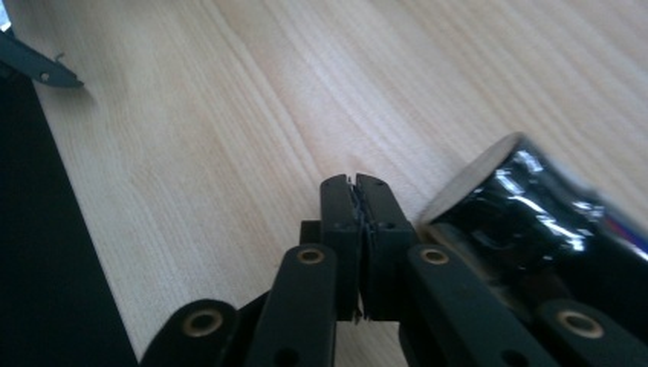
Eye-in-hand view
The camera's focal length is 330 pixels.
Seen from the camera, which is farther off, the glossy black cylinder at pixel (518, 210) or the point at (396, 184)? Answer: The point at (396, 184)
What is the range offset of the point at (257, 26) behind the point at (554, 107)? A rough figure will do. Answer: 1 in
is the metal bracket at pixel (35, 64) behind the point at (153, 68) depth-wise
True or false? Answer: False
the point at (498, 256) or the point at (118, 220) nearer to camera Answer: The point at (498, 256)
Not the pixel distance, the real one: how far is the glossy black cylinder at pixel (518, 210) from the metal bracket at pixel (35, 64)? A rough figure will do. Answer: 6 in
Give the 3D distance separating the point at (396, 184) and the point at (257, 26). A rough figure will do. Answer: 4 in
